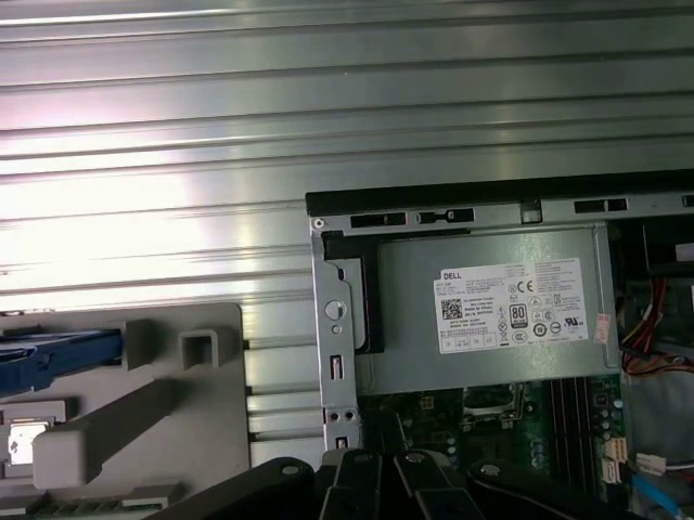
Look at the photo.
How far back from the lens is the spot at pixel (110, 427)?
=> 25.7 cm
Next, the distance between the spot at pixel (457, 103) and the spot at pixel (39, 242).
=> 39.0 cm
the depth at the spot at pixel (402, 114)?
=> 38.4 cm
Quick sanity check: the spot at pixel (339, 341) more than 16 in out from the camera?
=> No
